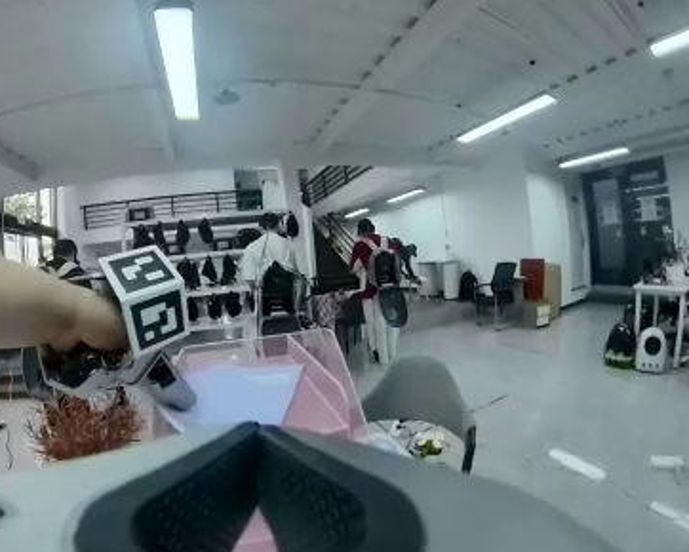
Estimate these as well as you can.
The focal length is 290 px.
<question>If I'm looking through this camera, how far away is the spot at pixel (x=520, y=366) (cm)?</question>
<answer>289.5</answer>
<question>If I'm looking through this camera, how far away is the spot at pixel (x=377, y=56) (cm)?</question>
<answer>214.8</answer>
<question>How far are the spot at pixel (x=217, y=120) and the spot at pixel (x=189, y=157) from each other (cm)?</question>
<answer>76.5</answer>
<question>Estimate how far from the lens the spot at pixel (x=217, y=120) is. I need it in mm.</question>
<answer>2680</answer>
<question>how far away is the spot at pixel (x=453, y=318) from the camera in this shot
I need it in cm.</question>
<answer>505.3</answer>
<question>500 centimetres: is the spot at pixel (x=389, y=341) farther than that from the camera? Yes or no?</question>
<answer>no</answer>
